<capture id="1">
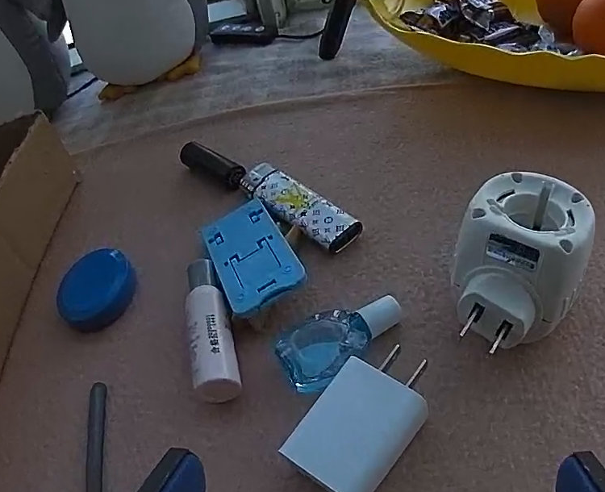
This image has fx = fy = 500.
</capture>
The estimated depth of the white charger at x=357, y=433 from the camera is 0.17 metres.
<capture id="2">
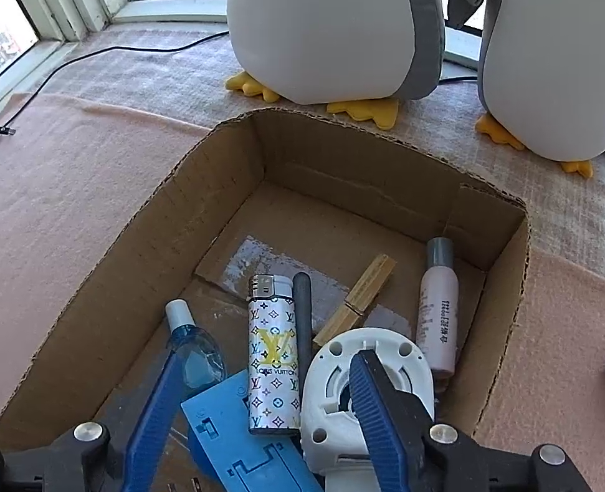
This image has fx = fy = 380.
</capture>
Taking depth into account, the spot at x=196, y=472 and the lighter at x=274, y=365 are 0.07 metres apart.
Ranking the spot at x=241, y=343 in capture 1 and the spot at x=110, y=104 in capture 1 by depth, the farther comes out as the spot at x=110, y=104 in capture 1.
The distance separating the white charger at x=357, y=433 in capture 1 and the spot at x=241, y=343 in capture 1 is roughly 0.08 metres.
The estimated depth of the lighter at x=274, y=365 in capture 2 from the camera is 0.17 metres.
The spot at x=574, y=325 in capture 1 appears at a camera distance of 0.19 metres.
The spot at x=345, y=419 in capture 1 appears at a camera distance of 0.17 metres.
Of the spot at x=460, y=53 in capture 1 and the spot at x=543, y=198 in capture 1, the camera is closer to the spot at x=543, y=198 in capture 1.
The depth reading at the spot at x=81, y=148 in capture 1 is 0.40 metres.
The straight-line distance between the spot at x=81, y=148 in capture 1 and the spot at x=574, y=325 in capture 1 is 0.39 metres.
